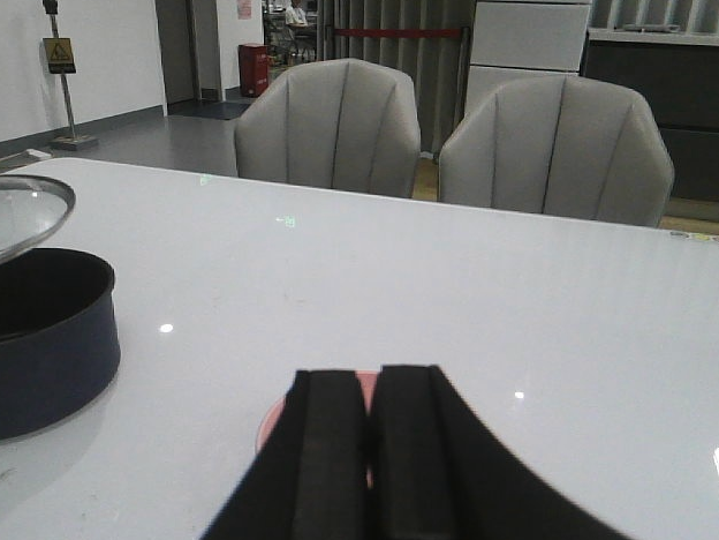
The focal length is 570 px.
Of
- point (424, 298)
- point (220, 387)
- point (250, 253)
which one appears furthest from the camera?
point (250, 253)

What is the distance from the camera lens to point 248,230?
0.809 metres

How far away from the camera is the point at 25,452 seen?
0.411m

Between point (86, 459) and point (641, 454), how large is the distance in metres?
0.402

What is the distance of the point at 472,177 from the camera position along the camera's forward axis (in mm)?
1255

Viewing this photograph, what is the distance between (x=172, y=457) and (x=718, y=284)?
64.0 cm

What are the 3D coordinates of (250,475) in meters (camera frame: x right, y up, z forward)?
(-0.015, -0.028, 0.079)

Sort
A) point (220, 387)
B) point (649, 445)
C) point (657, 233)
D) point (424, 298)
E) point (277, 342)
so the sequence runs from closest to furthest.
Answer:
1. point (649, 445)
2. point (220, 387)
3. point (277, 342)
4. point (424, 298)
5. point (657, 233)

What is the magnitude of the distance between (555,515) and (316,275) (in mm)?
621

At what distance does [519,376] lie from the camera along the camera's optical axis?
1.679ft

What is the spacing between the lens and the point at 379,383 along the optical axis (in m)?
0.108

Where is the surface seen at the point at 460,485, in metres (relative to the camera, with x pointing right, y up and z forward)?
(0.014, -0.029, 0.078)

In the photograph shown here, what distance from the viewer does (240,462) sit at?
1.347 ft

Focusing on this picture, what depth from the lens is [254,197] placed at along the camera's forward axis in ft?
3.065

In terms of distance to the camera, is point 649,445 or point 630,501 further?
point 649,445

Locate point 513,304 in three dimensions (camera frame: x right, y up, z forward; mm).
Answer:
(170, -38, 633)

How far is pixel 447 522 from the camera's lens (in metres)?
0.076

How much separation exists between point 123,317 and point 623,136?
103.3 centimetres

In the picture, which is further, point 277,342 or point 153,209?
point 153,209

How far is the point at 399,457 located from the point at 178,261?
66.3cm

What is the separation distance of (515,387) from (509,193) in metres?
0.865

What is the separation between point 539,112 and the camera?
1259 millimetres

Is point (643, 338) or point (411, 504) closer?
point (411, 504)
